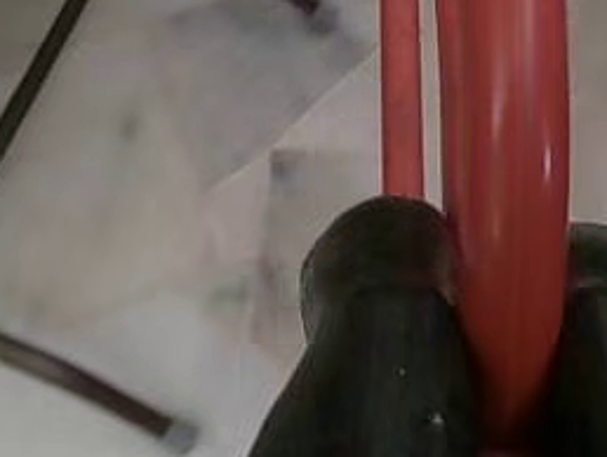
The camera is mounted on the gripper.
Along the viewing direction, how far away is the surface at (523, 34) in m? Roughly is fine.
Around 0.07 metres.
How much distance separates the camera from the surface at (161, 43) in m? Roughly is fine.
Around 0.98 metres.
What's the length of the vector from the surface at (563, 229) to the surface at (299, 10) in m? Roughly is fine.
Around 0.95 metres.
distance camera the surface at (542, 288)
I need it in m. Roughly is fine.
Around 0.07 metres.
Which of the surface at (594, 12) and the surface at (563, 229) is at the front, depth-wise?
The surface at (563, 229).
